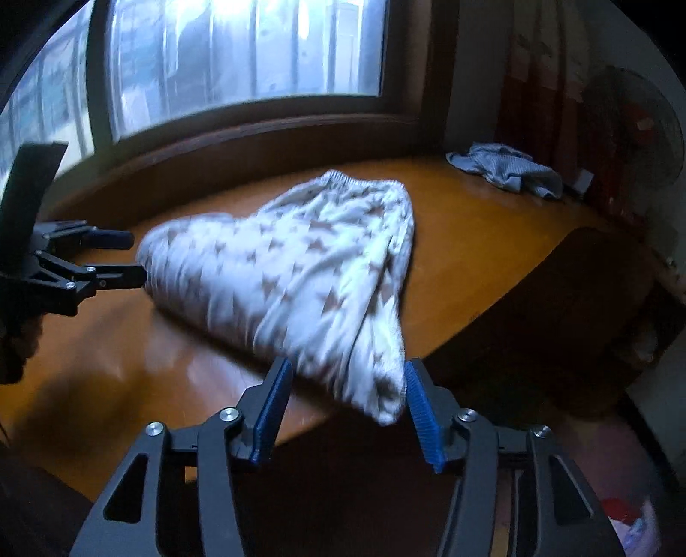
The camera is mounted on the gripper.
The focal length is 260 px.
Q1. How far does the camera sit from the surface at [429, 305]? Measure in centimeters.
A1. about 21.7 centimeters

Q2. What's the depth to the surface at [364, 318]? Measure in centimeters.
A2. about 14.6 centimeters

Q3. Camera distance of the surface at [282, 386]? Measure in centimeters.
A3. about 10.0 centimeters

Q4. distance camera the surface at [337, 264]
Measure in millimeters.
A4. about 171 millimeters

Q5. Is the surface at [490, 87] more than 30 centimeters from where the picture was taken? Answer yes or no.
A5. yes

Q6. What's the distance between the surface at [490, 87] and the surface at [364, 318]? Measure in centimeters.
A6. about 98.5 centimeters

